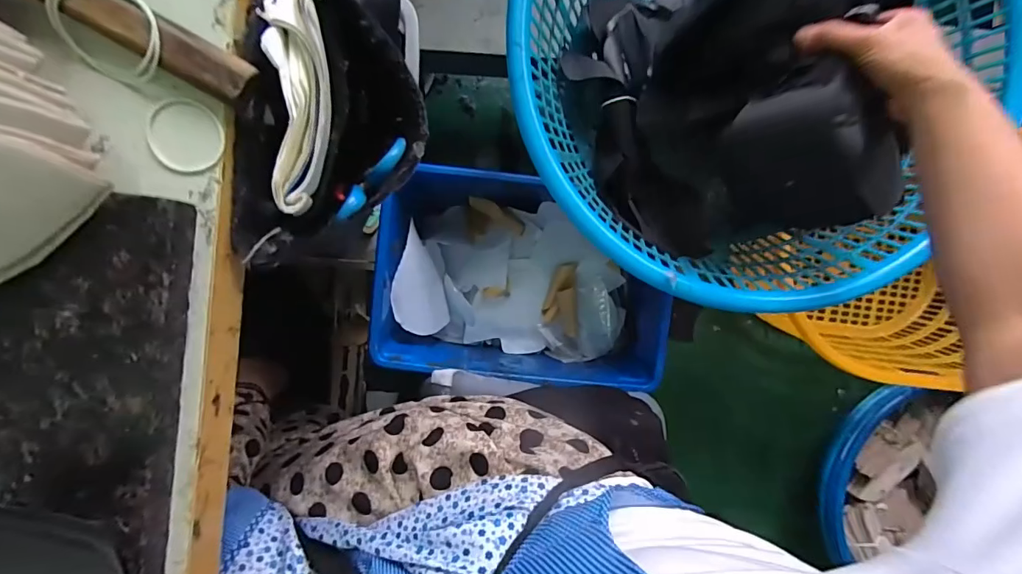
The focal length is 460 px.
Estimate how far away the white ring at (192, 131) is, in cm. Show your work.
Endpoints: (145, 136), (225, 136)
Real size: about 4.8 cm
Size in pixels = 225 - 145 = 80 px
Depth = focal length * real size / size in pixels = 460 * 4.8 / 80 = 27.6 cm
